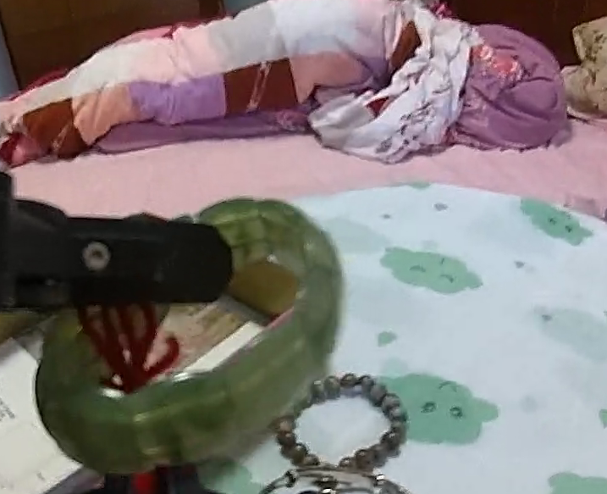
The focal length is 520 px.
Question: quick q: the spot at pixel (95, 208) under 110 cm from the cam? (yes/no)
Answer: yes

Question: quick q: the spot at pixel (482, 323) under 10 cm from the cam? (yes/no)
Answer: no

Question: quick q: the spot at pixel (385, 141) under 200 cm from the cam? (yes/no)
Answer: yes

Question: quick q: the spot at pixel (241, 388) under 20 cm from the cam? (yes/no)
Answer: yes

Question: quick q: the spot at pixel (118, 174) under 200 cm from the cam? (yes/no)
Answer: yes

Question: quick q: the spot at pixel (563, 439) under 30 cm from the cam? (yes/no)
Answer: yes

